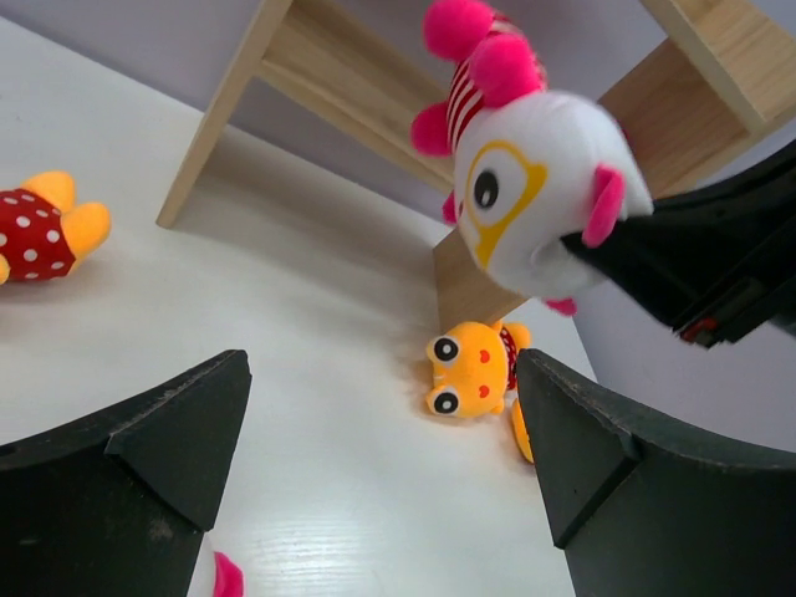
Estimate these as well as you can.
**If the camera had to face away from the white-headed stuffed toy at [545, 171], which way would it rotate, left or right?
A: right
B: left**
B

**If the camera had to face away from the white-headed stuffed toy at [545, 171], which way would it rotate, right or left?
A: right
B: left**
B

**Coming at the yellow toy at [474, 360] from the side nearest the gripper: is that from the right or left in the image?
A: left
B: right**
A

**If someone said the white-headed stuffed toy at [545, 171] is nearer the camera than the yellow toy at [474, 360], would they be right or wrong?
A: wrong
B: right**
B

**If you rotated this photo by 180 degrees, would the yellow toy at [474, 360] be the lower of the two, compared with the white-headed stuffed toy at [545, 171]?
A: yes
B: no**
B

